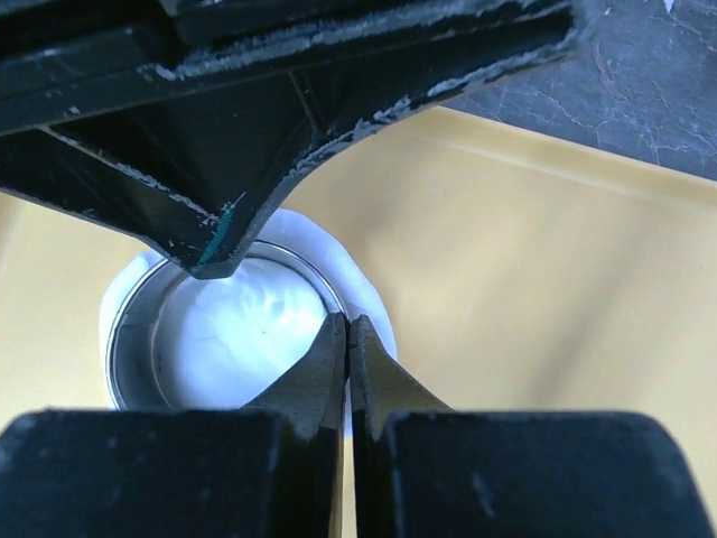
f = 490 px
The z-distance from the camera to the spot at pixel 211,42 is 5.8 cm.
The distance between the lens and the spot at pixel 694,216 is 19.2 cm.
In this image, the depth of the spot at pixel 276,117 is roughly 8.5 cm.
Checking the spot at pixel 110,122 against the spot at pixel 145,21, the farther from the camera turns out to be the spot at pixel 110,122.
